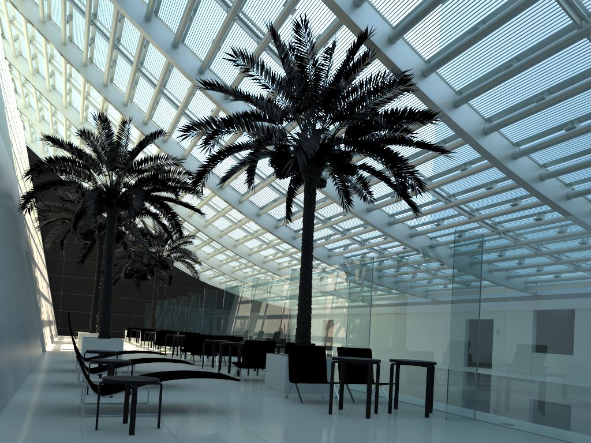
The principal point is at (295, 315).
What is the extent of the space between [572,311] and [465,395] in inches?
73.9

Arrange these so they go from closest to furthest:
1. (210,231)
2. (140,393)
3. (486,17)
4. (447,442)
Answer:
(447,442) < (140,393) < (486,17) < (210,231)

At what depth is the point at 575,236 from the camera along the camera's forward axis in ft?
19.3

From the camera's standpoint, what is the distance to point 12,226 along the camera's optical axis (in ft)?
38.0

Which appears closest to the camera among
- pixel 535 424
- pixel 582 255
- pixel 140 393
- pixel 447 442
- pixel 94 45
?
pixel 447 442

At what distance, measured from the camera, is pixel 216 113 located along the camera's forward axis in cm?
1606

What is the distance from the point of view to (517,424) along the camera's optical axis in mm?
6436

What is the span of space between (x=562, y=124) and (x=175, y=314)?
21.6 m

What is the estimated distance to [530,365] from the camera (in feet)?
20.8

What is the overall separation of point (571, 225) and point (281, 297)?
8.83 metres

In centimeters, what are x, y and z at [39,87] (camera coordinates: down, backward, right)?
(-1074, -2378, -1210)

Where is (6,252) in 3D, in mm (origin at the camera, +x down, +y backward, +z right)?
(-1116, -9030, -5194)

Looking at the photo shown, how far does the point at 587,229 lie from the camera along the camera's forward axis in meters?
5.75

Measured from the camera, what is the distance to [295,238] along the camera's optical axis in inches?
881

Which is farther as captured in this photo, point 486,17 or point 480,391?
point 486,17

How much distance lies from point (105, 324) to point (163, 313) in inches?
672

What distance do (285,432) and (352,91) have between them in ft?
23.3

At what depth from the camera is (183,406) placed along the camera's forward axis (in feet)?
22.0

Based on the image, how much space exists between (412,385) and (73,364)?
847 centimetres

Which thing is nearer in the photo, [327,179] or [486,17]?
[486,17]

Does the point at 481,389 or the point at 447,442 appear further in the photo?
the point at 481,389

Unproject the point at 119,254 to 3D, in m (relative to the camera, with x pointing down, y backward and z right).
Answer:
(-3.16, -26.02, -9.12)

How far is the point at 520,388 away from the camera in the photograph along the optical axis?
644 centimetres
